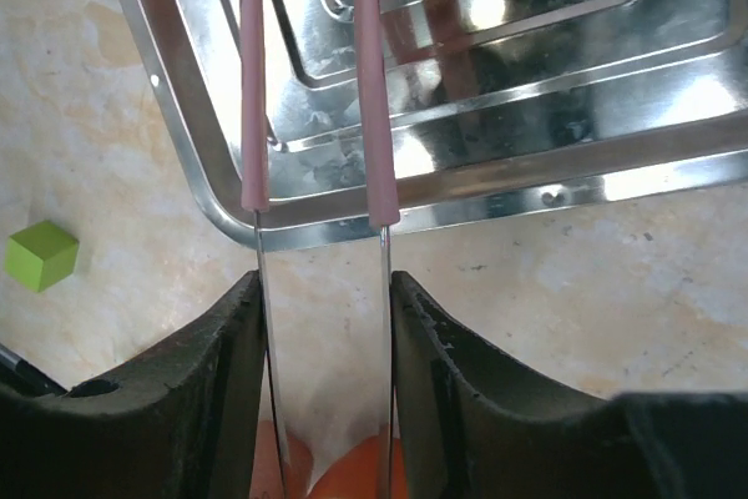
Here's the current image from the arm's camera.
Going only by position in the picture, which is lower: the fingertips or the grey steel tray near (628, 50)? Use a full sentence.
In the picture, the fingertips appear lower than the grey steel tray near (628, 50).
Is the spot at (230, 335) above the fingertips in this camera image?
No.
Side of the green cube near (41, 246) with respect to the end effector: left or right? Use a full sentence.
To center on the green cube near (41, 246), the arm must translate left.
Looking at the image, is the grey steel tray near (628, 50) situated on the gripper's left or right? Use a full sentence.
In the photo, the grey steel tray near (628, 50) is found to the right of the gripper.
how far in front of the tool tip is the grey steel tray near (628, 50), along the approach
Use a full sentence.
Counting only the direction the gripper points, the grey steel tray near (628, 50) is ahead of the jaw tips by 74 millimetres.
